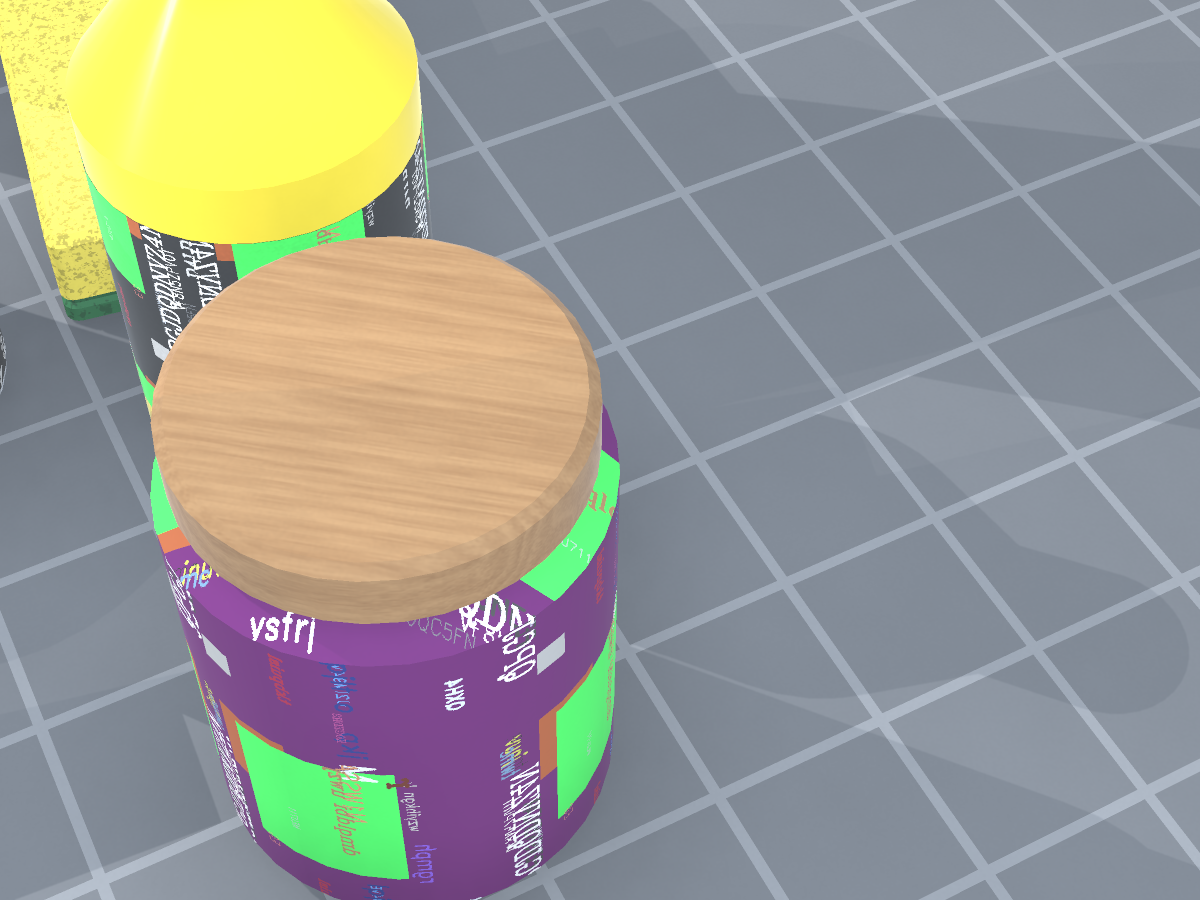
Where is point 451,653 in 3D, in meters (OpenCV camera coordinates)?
(-0.022, 0.031, 0.302)

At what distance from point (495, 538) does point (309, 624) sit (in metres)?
0.033

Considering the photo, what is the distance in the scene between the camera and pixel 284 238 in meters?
0.368

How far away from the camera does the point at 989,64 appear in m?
0.523

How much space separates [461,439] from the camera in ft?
0.992

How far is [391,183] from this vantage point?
377 millimetres

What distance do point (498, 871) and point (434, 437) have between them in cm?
9.9

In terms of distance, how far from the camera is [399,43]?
1.233 ft

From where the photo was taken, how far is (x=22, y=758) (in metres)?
0.391

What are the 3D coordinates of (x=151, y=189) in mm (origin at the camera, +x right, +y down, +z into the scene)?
(-81, -47, 360)

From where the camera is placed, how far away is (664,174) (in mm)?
496

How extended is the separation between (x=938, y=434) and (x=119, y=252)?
0.597 ft

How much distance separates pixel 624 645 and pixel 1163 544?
11.8cm

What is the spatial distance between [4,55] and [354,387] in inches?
8.71

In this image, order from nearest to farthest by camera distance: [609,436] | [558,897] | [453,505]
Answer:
[453,505] → [609,436] → [558,897]

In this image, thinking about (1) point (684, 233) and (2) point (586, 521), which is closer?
(2) point (586, 521)

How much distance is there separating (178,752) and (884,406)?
0.172 m

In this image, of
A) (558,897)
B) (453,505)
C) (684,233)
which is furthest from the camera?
(684,233)

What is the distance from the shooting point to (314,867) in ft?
1.182

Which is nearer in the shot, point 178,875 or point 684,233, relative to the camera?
point 178,875

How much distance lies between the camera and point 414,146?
15.06 inches

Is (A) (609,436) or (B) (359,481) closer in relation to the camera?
(B) (359,481)

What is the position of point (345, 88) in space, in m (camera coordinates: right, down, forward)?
(-0.046, -0.065, 0.361)
